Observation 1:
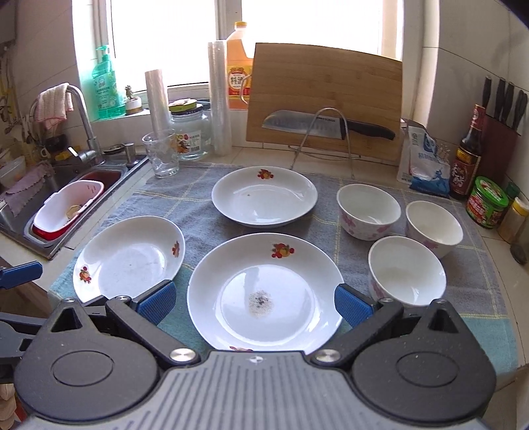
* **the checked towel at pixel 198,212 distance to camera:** 42.8 cm
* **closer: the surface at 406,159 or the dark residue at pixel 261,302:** the dark residue at pixel 261,302
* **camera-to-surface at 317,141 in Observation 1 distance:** 51.4 cm
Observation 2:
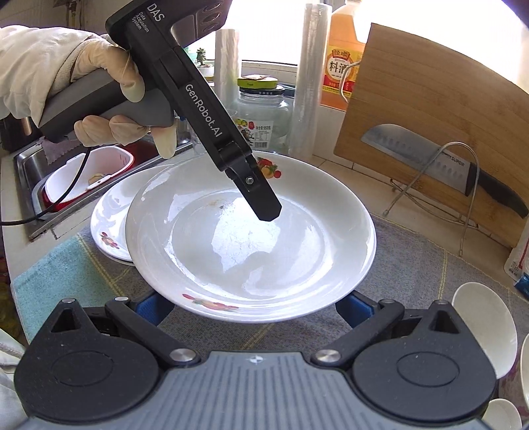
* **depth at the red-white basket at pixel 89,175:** 49.7 cm
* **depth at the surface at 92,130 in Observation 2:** 14.3 cm
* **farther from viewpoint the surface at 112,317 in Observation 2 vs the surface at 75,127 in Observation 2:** the surface at 75,127 in Observation 2
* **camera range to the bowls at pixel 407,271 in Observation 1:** 29.1 cm
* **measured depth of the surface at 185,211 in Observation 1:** 43.4 cm
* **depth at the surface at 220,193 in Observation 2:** 20.1 cm
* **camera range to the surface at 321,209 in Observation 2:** 18.7 cm
